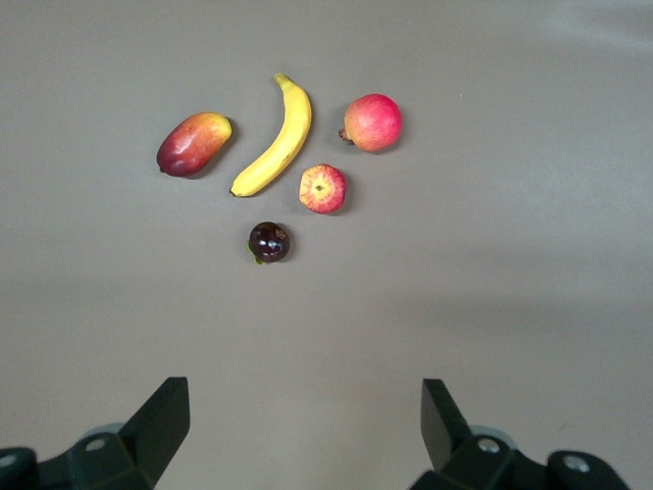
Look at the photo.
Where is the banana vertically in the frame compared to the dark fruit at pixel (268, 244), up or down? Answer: Up
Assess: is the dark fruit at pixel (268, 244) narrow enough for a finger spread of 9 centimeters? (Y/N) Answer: Y
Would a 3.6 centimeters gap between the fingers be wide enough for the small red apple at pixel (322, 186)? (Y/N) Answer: N
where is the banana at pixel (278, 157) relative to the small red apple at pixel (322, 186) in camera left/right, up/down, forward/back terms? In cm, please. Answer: Left 6.4 centimeters / up 4.5 centimeters / forward 2.4 centimeters
